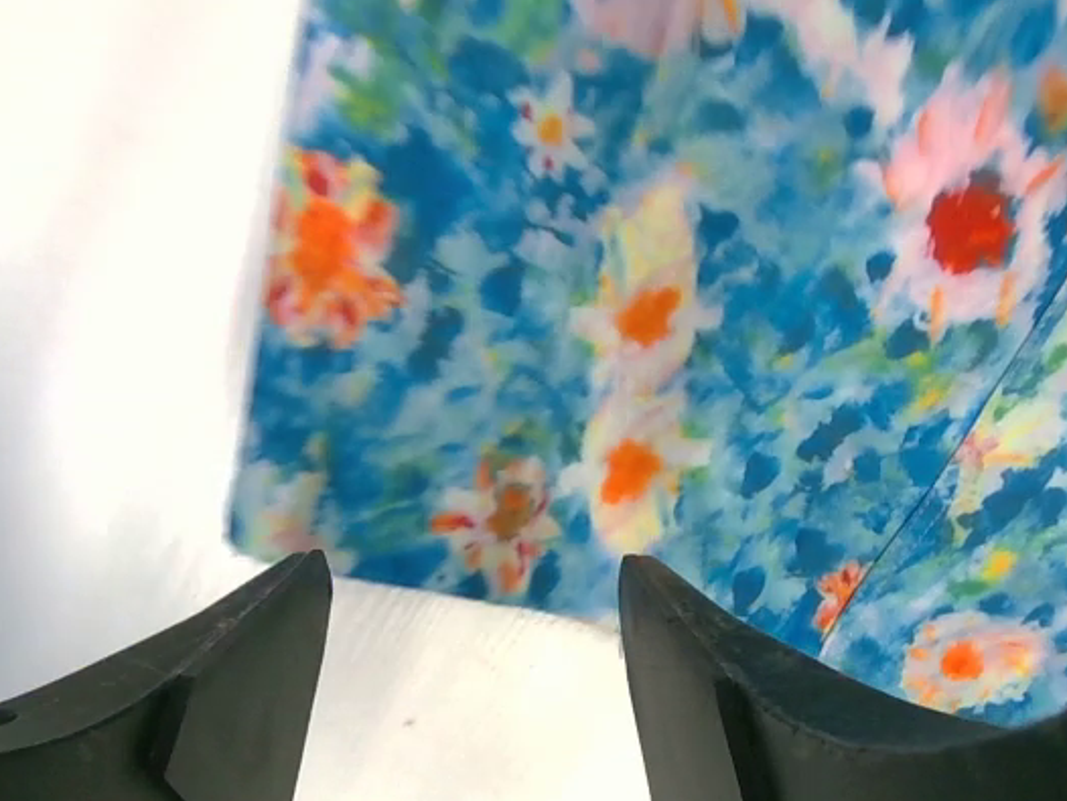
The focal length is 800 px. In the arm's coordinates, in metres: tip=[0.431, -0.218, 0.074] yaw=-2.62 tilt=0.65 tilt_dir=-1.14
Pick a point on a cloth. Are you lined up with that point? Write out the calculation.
Cloth: at (743, 282)
Spot straight below the gripper: (466, 500)
Offset right in the picture ≈ 0.067 m
Offset up in the picture ≈ 0.052 m
Picture right, in the arm's axes = (cos(yaw), sin(yaw)) = (cos(-2.62), sin(-2.62)) = (-0.867, -0.498)
Picture up, in the arm's axes = (-sin(yaw), cos(yaw)) = (0.498, -0.867)
Move = offset right × picture right + offset up × picture up = 0.067 × (-0.867, -0.498) + 0.052 × (0.498, -0.867) = (-0.032, -0.078) m
New position = tip + move = (0.431, -0.218) + (-0.032, -0.078) = (0.399, -0.296) m
Distance to move = √((-0.032)² + (-0.078)²) = 0.084 m
Lined up (within 0.02 m)? 0.084 ≥ 0.02, so no
